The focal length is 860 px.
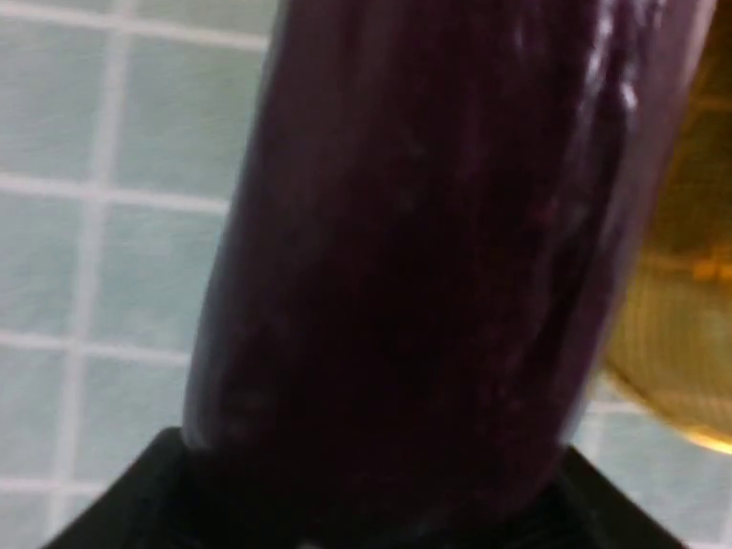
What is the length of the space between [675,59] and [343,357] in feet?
0.129

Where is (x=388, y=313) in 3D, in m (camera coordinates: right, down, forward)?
(0.002, 0.004, 0.080)

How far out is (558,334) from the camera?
0.269 feet

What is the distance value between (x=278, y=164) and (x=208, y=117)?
0.133 m

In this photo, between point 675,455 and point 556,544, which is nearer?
point 556,544

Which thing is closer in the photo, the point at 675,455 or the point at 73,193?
the point at 73,193

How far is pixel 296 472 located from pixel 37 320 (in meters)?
0.156

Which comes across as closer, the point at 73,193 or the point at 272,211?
the point at 272,211

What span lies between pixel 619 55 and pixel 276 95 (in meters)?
0.031

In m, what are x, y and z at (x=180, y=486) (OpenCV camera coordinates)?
(-0.022, 0.025, 0.099)

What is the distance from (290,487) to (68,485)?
0.545 feet

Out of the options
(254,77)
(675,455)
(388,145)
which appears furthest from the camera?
(675,455)

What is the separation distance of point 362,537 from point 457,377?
0.066 feet

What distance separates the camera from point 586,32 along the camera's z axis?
72 mm

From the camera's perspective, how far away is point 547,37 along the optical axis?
7.2 cm

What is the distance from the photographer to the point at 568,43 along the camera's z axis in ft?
0.236

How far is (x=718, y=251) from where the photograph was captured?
0.217m

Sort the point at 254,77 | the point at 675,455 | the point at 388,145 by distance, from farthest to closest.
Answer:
the point at 675,455, the point at 254,77, the point at 388,145

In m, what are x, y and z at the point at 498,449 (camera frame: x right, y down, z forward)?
(0.013, 0.017, 0.085)

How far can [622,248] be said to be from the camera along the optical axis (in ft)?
0.270

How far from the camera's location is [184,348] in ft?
0.734

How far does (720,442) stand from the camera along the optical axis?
20.1cm

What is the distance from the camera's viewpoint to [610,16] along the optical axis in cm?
7.2
